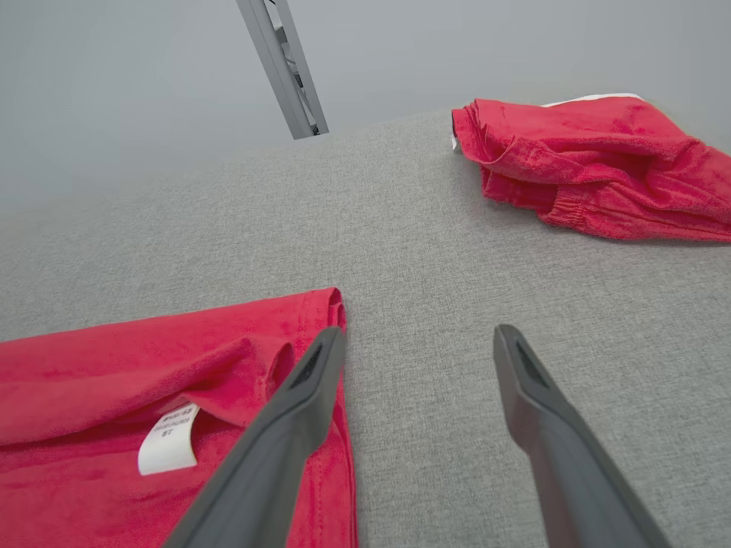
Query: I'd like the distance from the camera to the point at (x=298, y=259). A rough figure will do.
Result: Roughly 25 cm
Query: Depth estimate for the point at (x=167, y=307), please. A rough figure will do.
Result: Roughly 25 cm
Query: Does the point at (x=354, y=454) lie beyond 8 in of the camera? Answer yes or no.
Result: No
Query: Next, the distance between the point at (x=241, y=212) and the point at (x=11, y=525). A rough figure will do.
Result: Roughly 22 cm
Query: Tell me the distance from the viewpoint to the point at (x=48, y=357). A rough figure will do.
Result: Roughly 23 cm
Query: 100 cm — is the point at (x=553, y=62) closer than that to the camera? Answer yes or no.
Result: Yes
